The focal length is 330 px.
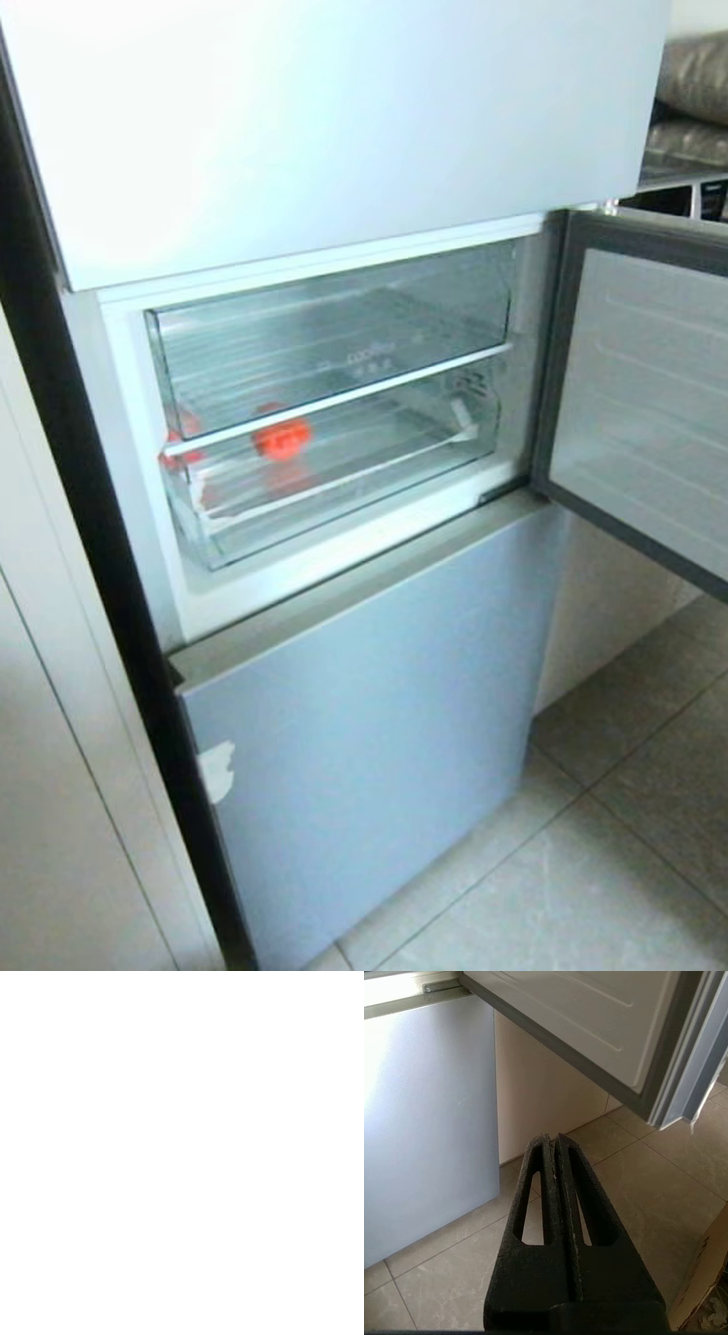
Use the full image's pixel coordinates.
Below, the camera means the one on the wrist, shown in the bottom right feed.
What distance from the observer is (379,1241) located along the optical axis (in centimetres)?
99.7

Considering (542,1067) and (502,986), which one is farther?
(542,1067)

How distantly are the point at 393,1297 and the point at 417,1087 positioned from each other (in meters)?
0.667

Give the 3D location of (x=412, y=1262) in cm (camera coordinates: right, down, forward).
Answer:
(-44.5, 36.4, 108.9)

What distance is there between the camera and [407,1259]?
3.583 ft

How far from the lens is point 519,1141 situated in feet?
4.288

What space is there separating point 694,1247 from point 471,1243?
0.784 metres

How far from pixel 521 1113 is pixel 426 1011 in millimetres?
566

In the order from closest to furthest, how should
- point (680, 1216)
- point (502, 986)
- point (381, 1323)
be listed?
1. point (502, 986)
2. point (381, 1323)
3. point (680, 1216)

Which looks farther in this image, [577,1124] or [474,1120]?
[577,1124]

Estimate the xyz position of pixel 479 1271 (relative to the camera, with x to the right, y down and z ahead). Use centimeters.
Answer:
(-22.1, 38.9, 108.9)

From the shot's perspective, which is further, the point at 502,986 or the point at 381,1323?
the point at 381,1323

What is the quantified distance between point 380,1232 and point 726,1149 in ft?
4.809

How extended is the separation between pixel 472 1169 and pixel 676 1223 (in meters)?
0.777

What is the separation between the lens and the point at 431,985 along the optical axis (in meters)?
0.726

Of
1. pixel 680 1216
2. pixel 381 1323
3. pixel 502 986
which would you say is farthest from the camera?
pixel 680 1216

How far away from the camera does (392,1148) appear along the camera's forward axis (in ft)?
2.732

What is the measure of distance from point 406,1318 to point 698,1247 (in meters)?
0.978

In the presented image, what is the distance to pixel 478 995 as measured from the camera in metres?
0.719

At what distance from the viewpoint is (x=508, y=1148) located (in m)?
1.287

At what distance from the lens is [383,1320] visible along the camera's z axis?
3.149ft

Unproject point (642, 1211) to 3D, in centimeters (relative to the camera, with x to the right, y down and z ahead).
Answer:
(36.4, 22.3, 130.4)

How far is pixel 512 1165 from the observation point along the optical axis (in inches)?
54.36
